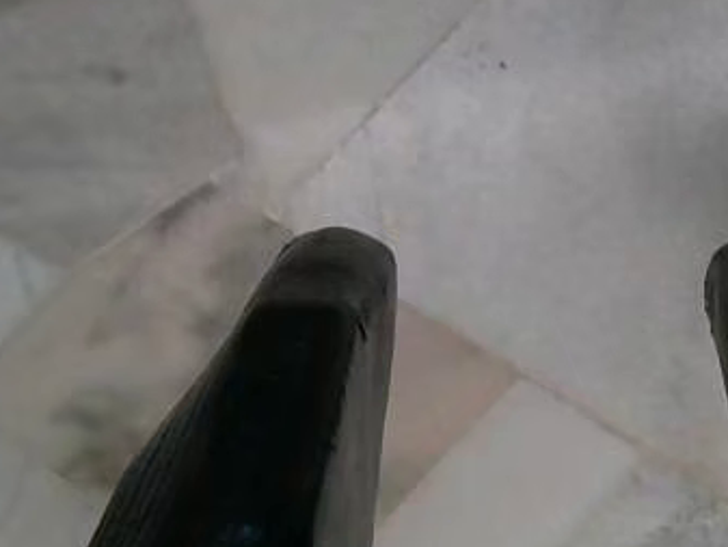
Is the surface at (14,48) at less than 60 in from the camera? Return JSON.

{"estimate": true}

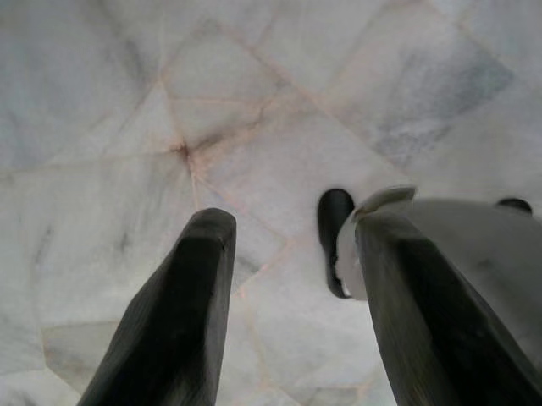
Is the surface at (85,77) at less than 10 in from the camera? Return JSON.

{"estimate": false}

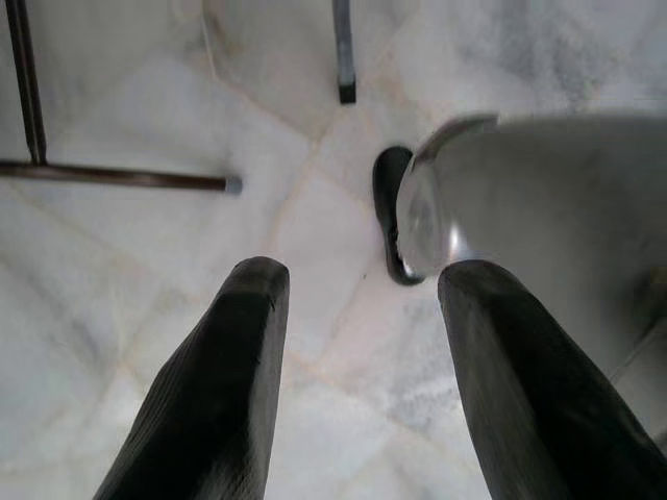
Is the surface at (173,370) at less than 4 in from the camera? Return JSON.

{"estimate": true}

